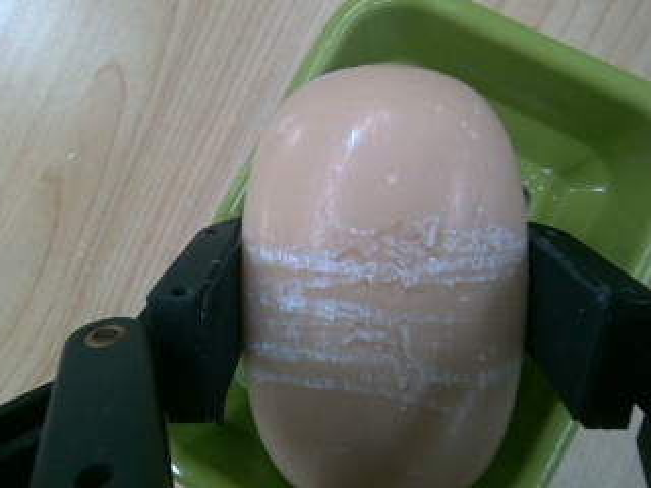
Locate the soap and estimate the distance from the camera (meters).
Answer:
[381, 273], 0.069 meters

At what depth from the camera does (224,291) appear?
74 mm

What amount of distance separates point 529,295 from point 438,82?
0.043m

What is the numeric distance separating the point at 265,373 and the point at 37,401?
0.034m

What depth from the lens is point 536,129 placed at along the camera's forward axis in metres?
0.119

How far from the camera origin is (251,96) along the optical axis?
14.4cm

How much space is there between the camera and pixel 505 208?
72 millimetres

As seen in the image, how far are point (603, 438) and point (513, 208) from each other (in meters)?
0.091

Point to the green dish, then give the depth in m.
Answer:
(613, 151), 0.109 m

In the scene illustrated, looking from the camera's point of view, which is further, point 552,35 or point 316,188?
point 552,35

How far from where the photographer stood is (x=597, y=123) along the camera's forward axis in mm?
107

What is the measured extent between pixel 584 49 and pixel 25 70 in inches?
7.25

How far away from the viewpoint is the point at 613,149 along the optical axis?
0.109 metres

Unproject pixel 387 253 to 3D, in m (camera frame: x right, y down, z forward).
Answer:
(0.010, 0.001, 0.069)

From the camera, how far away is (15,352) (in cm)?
14.3

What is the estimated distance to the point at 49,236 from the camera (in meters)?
0.146

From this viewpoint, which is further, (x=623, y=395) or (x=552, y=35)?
(x=552, y=35)

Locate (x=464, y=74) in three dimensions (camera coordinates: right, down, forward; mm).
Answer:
(37, -45, 117)
